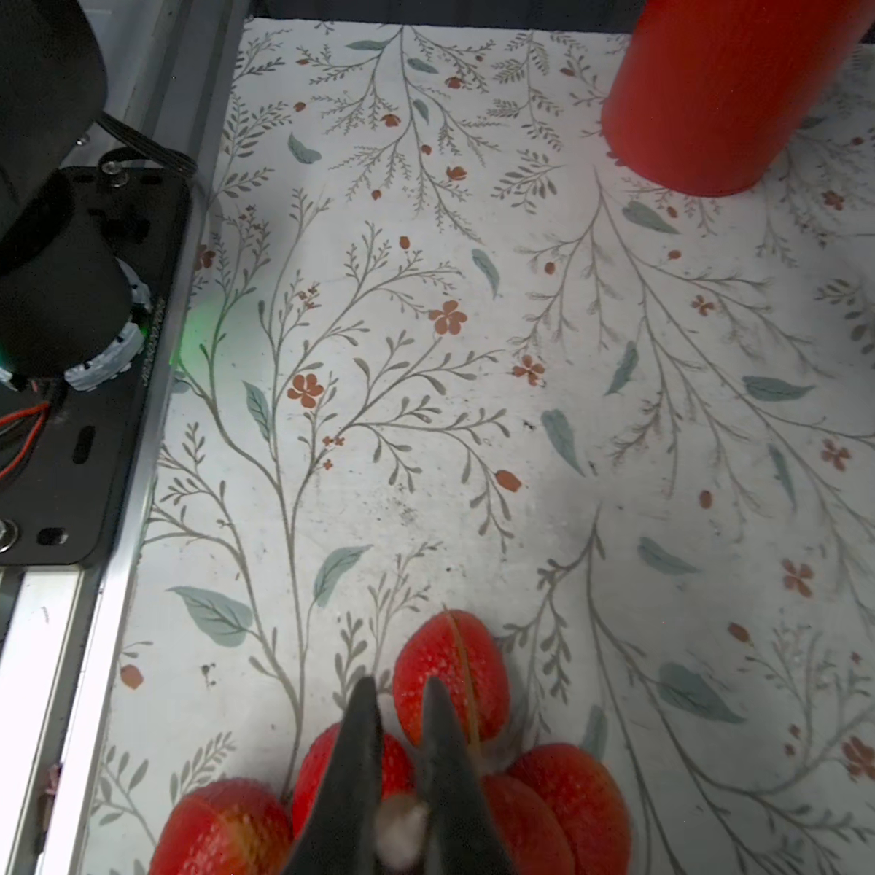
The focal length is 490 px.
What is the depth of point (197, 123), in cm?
29.6
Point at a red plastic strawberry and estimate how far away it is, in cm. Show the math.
Pixel: (473, 663)
Edge pixels: (393, 678), (507, 678)
Span in the image = 507 - 393 = 114 px
Physical span ≈ 3.5 cm
Distance from the camera = focal length × physical span / span in the image = 490 × 3.5 / 114 = 15.0 cm
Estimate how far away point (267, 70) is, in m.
0.32
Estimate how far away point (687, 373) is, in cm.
23.6
